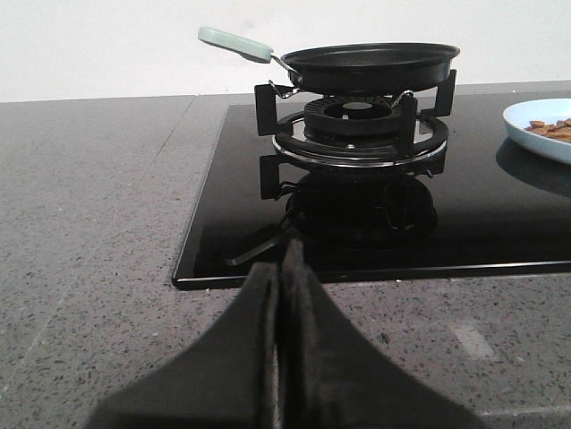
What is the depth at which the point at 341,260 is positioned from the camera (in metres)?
0.262

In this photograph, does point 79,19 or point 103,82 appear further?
point 103,82

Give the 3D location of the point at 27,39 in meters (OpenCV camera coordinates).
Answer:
(-0.384, -0.259, 0.647)

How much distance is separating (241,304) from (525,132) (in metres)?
0.376

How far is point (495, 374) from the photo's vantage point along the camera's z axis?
0.189m

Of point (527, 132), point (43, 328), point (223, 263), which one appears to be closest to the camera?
point (43, 328)

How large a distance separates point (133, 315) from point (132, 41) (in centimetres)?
55.1

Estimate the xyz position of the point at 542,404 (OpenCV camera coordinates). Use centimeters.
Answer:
(10.0, 7.4, 17.6)

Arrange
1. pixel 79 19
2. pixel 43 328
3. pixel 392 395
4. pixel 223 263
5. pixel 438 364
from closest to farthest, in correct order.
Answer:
pixel 392 395
pixel 438 364
pixel 43 328
pixel 223 263
pixel 79 19

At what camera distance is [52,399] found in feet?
0.606

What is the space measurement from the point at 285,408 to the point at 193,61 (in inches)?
25.95

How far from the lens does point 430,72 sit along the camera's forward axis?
0.358 metres

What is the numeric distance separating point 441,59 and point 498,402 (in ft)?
0.891

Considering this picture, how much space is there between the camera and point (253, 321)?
0.281 feet

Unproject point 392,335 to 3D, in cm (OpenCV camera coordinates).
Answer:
(5.0, 5.7, 21.1)

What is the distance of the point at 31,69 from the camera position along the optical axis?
66.7cm

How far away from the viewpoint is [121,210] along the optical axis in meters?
0.339

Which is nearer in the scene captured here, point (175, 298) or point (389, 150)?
point (175, 298)

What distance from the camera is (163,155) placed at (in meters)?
0.446

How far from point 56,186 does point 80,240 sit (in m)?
0.112

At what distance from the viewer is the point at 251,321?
0.281 feet

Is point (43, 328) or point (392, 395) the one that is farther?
point (43, 328)

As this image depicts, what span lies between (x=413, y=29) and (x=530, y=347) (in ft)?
1.918
